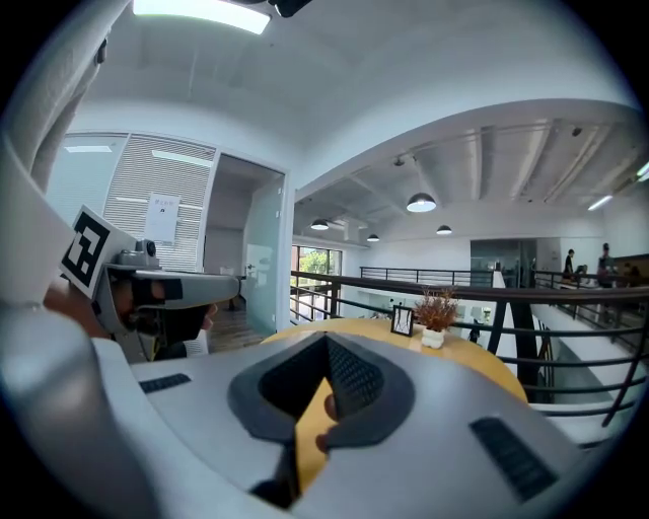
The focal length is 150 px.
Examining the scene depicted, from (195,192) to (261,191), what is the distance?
47.11 inches

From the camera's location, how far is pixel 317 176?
1.666m

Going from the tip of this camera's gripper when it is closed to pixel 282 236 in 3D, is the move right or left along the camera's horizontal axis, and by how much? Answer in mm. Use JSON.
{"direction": "left", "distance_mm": 522}

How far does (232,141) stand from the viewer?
1392mm

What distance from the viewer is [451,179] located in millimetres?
3238

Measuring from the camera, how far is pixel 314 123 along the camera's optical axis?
1903 mm

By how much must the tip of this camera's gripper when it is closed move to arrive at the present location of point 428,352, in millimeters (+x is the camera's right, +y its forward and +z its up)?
(427, 390, -330)

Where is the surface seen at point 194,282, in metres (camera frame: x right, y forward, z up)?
(-0.124, 0.118, -0.023)

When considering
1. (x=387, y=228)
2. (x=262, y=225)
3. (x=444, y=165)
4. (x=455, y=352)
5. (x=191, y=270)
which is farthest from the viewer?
(x=387, y=228)

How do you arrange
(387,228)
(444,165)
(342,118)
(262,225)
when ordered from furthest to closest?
(387,228) > (444,165) > (262,225) > (342,118)

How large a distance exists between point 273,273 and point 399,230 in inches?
211.99

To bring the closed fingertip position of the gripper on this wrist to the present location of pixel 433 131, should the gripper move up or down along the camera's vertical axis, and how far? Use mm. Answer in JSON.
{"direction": "up", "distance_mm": 986}

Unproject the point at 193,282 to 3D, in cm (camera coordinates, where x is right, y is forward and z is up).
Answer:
(-12.4, 11.7, -2.3)

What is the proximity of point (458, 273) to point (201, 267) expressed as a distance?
256.35 inches

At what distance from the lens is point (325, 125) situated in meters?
1.705

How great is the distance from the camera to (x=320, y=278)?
1633 millimetres

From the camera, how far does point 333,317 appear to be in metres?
1.486

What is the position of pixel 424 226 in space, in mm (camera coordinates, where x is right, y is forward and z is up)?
(3629, 4986, 1162)

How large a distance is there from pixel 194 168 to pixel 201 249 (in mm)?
864

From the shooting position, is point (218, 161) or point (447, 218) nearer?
point (218, 161)

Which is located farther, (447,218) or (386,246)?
(386,246)

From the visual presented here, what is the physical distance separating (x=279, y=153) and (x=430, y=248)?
18.087 feet

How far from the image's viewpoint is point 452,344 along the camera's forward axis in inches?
20.36

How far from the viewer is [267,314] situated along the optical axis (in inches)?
77.65

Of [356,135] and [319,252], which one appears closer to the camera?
[356,135]

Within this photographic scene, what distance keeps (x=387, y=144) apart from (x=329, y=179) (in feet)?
2.630

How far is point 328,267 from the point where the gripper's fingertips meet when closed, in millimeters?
6365
